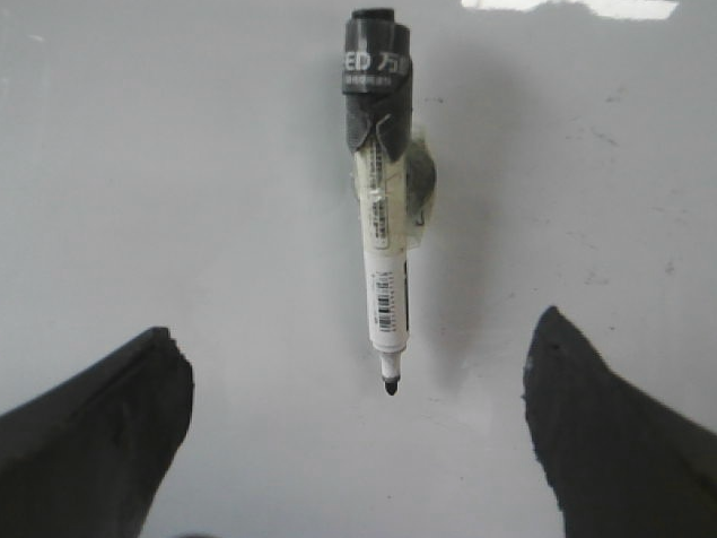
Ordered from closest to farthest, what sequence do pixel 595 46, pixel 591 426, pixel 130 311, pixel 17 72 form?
pixel 591 426 < pixel 595 46 < pixel 17 72 < pixel 130 311

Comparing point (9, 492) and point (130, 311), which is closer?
point (9, 492)

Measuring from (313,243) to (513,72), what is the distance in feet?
0.31

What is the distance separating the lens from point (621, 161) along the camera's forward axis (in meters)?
0.19

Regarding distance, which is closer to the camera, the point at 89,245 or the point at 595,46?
the point at 595,46

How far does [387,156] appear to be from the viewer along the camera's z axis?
170 mm

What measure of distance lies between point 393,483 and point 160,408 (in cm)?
17.3

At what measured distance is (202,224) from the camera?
21.6 cm

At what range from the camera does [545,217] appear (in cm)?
20.2

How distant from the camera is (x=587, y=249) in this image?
0.670 feet

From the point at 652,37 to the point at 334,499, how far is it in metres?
0.22

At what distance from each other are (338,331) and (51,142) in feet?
0.43

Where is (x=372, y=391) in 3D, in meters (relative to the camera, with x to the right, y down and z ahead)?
(0.006, 0.051, 0.234)

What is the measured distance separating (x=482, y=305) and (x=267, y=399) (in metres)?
0.10

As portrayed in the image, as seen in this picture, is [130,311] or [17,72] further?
[130,311]

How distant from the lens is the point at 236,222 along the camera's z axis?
214mm

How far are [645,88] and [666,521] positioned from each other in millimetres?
156

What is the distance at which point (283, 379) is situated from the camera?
9.28 inches

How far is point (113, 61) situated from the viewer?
199mm

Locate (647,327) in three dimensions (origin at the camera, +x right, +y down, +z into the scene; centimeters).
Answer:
(10.9, 2.2, 21.2)

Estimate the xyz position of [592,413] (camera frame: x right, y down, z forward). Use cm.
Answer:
(3.7, 2.3, 8.9)

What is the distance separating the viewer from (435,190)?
19.5 cm

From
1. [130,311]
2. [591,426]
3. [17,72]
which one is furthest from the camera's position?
[130,311]
